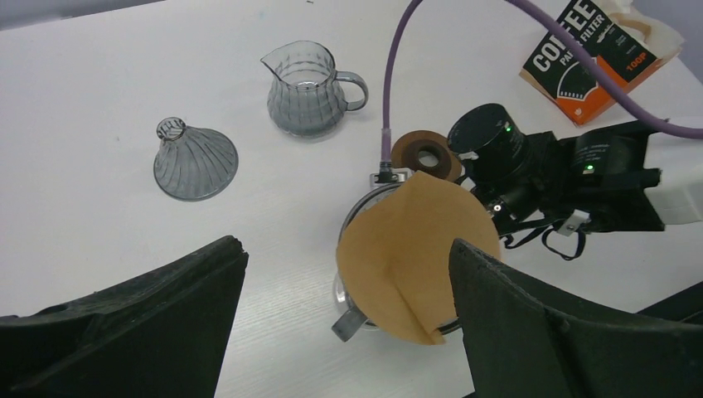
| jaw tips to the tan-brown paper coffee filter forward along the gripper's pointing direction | 47 mm. |
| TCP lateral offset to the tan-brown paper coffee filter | 31 mm to the right. |
